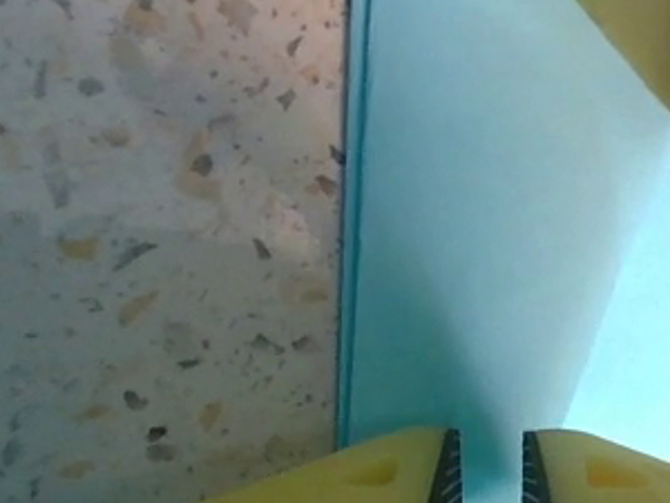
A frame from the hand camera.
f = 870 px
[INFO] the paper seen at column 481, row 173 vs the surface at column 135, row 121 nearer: The surface at column 135, row 121.
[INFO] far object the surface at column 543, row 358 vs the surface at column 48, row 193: The surface at column 543, row 358.
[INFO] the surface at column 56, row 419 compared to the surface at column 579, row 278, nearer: The surface at column 56, row 419.
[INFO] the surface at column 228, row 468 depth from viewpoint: 9.0 cm.
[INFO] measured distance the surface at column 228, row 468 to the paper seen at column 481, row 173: 4.0 cm.
